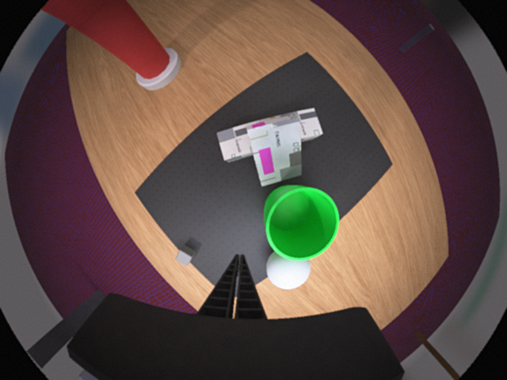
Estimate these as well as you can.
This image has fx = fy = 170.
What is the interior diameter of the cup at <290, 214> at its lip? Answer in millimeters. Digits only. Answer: 75
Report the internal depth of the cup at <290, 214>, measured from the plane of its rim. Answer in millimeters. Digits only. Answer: 87
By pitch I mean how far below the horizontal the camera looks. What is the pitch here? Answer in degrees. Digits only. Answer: 85
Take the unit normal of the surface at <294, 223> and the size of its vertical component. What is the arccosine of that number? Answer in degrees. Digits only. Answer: 1
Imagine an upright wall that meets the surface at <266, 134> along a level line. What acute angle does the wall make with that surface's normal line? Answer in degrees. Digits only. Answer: 43
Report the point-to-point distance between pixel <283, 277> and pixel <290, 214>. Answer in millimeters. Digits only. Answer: 96
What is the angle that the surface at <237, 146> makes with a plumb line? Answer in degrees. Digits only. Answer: 90
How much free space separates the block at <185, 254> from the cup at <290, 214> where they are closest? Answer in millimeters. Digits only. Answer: 131
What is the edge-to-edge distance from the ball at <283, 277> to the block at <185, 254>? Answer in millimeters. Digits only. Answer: 118
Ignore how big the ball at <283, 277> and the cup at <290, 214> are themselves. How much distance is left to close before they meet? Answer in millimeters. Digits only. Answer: 12
